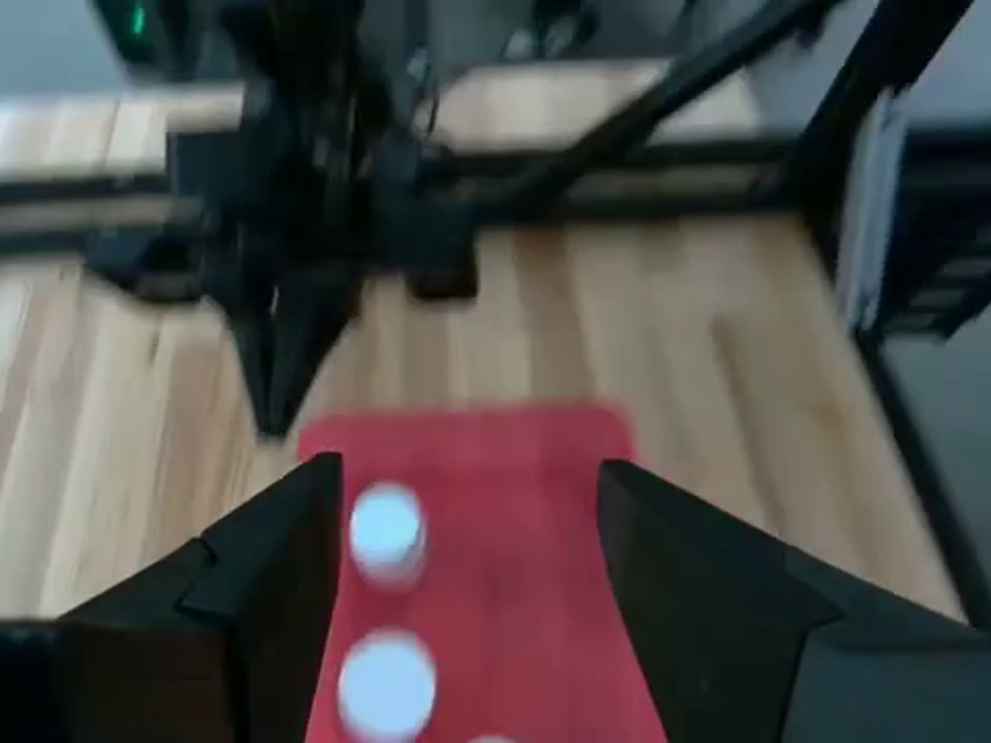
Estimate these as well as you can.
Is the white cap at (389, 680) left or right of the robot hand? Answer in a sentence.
To center on the white cap at (389, 680), the arm must translate left.
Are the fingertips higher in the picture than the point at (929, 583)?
Yes.
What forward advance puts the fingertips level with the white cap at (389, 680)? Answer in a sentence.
Looking down the gripper's axis, the fingertips are behind the white cap at (389, 680) by 0.147 m.
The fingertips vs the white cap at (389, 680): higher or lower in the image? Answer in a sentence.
In the image, the fingertips appear higher than the white cap at (389, 680).
